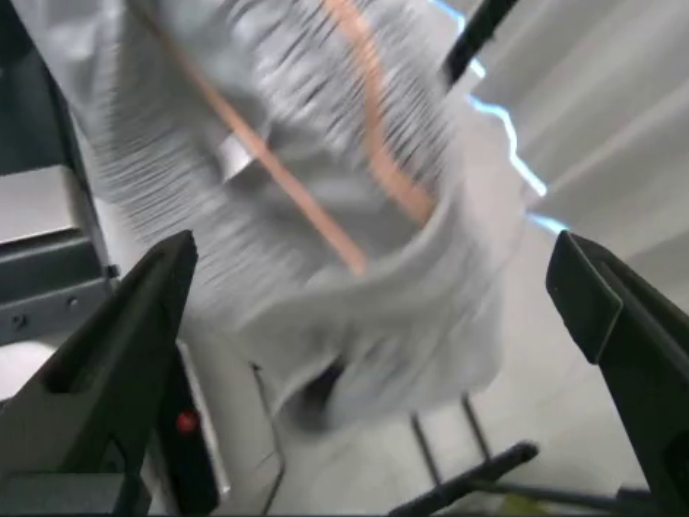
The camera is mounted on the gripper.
1. which is deeper the surface at (x=13, y=88) or the surface at (x=499, y=143)
[A] the surface at (x=13, y=88)
[B] the surface at (x=499, y=143)
[B]
2. Along the viewing direction, how far away is the surface at (x=445, y=32)?
[A] 2 feet
[B] 7 feet
[C] 4 feet
[D] 5 feet
[D]
3. From the camera's viewpoint, is the surface at (x=67, y=273) closer in than the surface at (x=548, y=86)?
[A] Yes
[B] No
[A]
4. Which of these two is further from the camera: the surface at (x=368, y=475), the surface at (x=464, y=135)?
[A] the surface at (x=464, y=135)
[B] the surface at (x=368, y=475)
[A]
5. The surface at (x=368, y=475) and the surface at (x=499, y=143): distance?
[A] 5 feet
[B] 3 feet
[C] 2 feet
[B]
6. Checking: how far is the surface at (x=464, y=135) from the surface at (x=67, y=273)?
[A] 2 feet
[B] 4 feet
[B]
